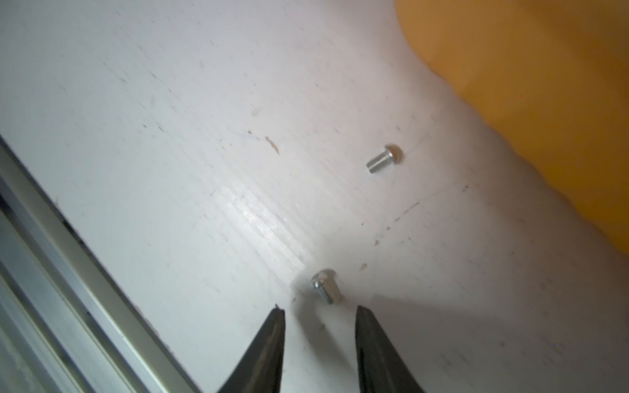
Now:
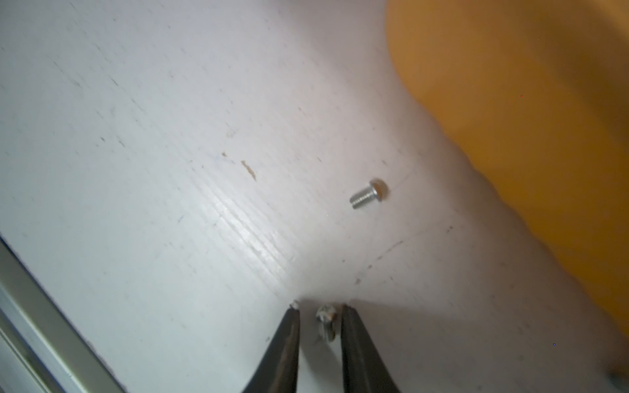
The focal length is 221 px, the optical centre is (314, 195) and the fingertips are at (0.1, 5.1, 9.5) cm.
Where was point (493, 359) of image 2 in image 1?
[516, 315]
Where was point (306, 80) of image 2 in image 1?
[322, 59]
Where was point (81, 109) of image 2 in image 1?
[126, 102]
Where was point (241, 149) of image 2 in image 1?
[265, 126]
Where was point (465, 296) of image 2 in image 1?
[483, 253]
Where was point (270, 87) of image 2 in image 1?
[289, 68]
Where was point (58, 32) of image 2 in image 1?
[106, 37]
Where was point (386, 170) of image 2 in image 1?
[400, 135]
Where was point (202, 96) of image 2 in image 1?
[229, 81]
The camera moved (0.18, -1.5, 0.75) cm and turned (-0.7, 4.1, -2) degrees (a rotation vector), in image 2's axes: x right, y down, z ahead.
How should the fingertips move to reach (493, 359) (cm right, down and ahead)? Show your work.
Match in image 1: (516, 315)
Lens distortion: small
Without the rotation = (516, 315) rotated by (0.7, -4.1, 2) degrees = (484, 311)
Disparity in y = 311 − 359 = -48 px
Pixels from centre = 311 − 195 = 116 px
Depth = (focal length × move down − pixels from centre × move ahead) ÷ disparity = (221 × (-1.5) − 116 × 0.75) ÷ (-48) = (-331.5 − 87) ÷ (-48) = -418.5 ÷ (-48) = 8.7 cm
Right of the camera ≈ 7.1 cm
Down from the camera ≈ 6.1 cm
From the fingertips = (right, down, depth) − fingertips = (7.1, 6.1, 8.7) − (0.1, 5.1, 9.5) = (7.0, 1.0, -0.8) cm
Is that point where the fingertips would close? no
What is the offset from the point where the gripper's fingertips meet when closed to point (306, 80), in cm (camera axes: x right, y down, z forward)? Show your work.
Match in image 1: (322, 59)
Lens distortion: small, but non-square pixels can throw off triangulation
Depth by eye ≈ 9.6 cm
Right of the camera ≈ -0.4 cm
Down from the camera ≈ -4.7 cm
From the fingertips = (right, down, depth) − fingertips = (-0.4, -4.7, 9.6) − (0.1, 5.1, 9.5) = (-0.5, -9.8, 0.1) cm
Is that point where the fingertips would close? no
